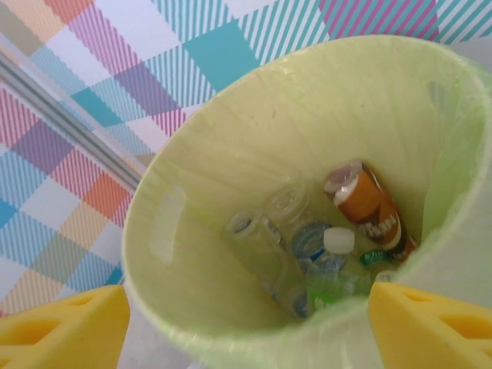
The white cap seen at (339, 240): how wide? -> 3.3 cm
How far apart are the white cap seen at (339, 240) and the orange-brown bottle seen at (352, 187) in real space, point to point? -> 5.8 cm
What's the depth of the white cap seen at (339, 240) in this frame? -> 32.6 cm
